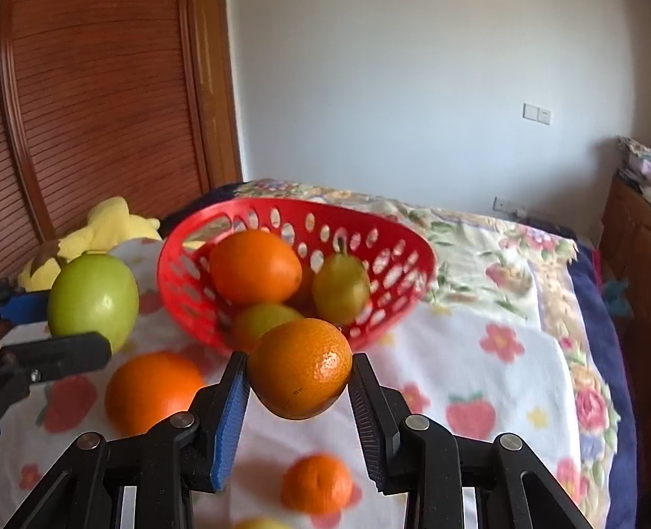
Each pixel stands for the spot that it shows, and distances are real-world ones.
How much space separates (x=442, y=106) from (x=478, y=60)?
1.204 feet

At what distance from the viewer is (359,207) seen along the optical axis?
47.64 inches

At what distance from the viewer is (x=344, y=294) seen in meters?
0.299

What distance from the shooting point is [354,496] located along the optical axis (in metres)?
0.186

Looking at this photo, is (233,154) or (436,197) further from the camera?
(233,154)

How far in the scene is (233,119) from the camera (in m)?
2.066

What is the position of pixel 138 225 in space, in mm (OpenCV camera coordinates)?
(-449, -99, 677)

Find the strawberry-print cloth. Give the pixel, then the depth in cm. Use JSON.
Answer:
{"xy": [489, 375], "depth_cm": 27.2}

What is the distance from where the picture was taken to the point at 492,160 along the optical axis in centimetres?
165.2

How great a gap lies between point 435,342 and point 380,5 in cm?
190.4

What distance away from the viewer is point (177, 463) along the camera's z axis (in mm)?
57

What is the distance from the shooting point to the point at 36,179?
57.2 cm

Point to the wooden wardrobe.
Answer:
(46, 88)

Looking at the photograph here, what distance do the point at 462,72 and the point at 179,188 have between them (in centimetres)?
158.5

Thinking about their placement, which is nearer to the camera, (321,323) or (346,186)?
(321,323)

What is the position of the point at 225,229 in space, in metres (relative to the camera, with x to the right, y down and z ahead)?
(-0.116, -0.041, 0.361)

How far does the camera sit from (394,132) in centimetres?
181.1

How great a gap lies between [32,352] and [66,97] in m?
0.926

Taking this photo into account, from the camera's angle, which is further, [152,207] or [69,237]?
[152,207]

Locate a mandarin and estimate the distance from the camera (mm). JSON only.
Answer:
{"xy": [302, 375], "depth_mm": 98}
